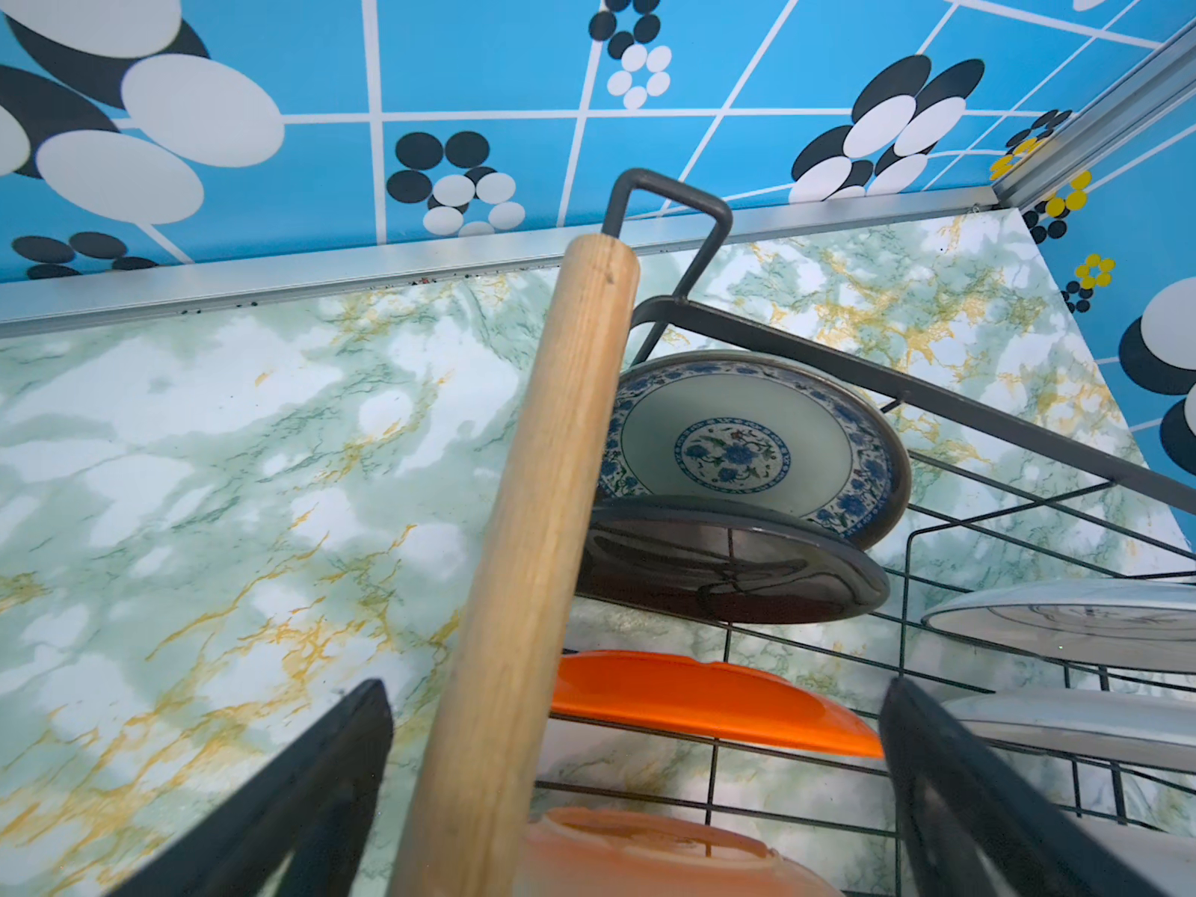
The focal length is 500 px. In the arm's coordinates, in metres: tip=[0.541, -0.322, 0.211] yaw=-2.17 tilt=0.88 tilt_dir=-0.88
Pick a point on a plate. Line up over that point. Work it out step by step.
Plate: at (729, 424)
Going straight down, the gripper lands at: (513, 655)
Error right in the image ~ 0.074 m
Error up in the image ~ 0.090 m
Image right, in the arm's axes = (cos(yaw), sin(yaw)) = (cos(-2.17), sin(-2.17)) = (-0.564, -0.826)
Image up, in the arm's axes = (-sin(yaw), cos(yaw)) = (0.826, -0.564)
Move = error right * image right + error up * image up = 0.074 * (-0.564, -0.826) + 0.090 * (0.826, -0.564) = (0.033, -0.112) m
Target = tip + move = (0.541, -0.322) + (0.033, -0.112) = (0.574, -0.434) m
Distance to move = sqrt(0.033**2 + (-0.112)**2) = 0.117 m
Lined up to begin with (within 0.02 m)? 0.117 >= 0.02, so no
